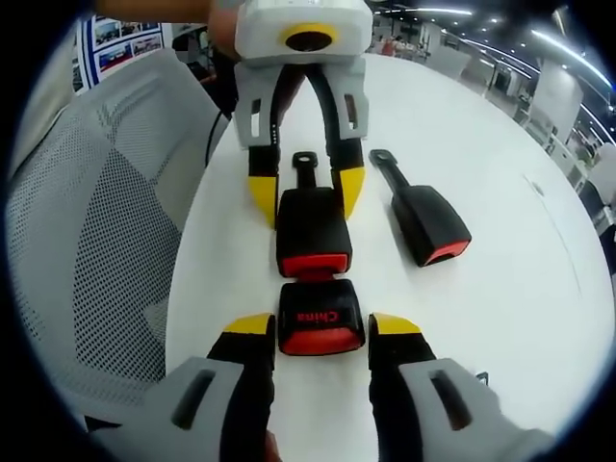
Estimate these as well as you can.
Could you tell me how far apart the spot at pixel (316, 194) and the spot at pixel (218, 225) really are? Around 9.9cm
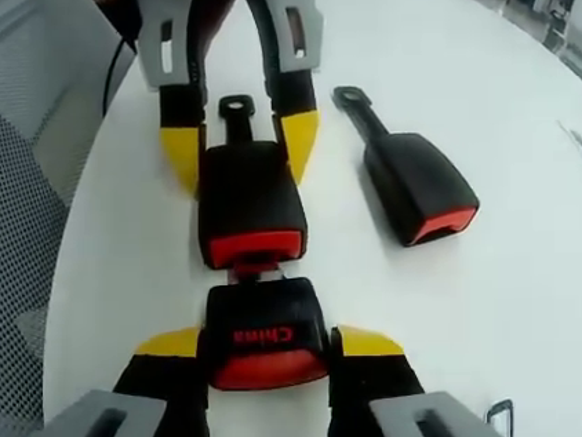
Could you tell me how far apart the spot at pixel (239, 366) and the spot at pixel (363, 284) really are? Around 8.1cm
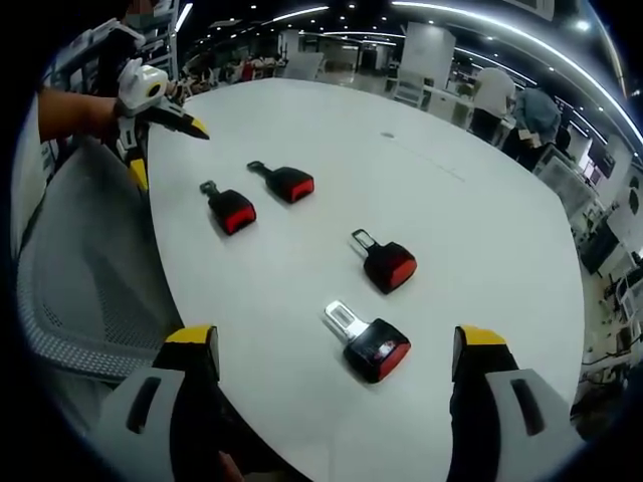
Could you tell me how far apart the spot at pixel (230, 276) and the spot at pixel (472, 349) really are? Around 24.2cm
